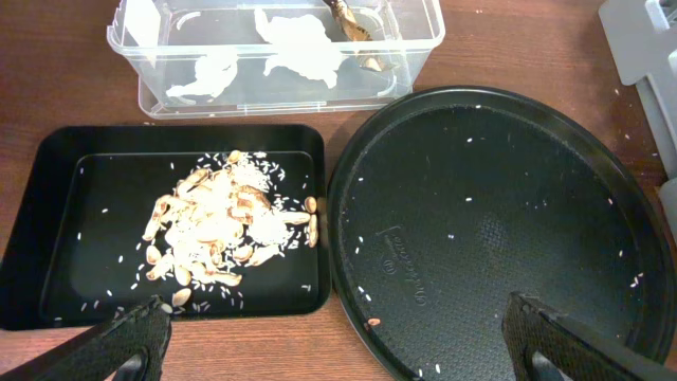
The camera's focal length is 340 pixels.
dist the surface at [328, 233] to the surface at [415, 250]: 93 mm
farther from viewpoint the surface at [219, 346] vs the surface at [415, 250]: the surface at [415, 250]
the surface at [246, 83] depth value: 362 mm
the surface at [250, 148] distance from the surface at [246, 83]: 70 mm
